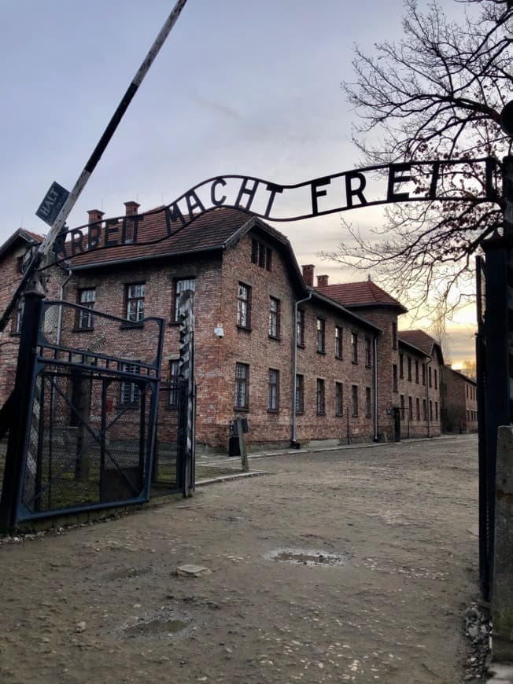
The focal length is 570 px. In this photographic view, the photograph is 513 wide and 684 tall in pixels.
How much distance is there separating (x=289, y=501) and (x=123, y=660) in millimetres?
6046

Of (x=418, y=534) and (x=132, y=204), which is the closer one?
(x=418, y=534)

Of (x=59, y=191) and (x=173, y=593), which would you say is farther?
(x=59, y=191)

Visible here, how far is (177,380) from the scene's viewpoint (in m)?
9.33

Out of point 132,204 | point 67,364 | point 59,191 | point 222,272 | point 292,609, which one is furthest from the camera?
point 132,204

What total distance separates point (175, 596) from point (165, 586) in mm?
272

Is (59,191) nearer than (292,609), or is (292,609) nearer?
(292,609)

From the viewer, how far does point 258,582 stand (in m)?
4.68

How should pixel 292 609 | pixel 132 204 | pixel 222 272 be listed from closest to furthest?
1. pixel 292 609
2. pixel 222 272
3. pixel 132 204

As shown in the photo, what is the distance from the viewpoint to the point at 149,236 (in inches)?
898

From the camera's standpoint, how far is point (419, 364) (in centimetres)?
4931

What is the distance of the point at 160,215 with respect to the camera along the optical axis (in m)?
23.6

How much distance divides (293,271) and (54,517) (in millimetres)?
19143

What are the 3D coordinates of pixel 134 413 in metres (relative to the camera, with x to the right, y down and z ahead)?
(-1.74, 1.02, 8.10)

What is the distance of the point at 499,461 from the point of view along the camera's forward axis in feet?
10.5

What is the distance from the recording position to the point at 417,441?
125ft

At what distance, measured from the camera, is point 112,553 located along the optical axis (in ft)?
18.3

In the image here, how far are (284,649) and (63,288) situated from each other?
21.7 metres

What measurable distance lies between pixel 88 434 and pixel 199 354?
12.4m

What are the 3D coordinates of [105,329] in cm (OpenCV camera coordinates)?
(-587, -47, 2202)

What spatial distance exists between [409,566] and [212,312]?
14985 mm

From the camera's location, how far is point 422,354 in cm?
4831

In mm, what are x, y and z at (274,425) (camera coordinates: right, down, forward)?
(719, 3405, 23062)
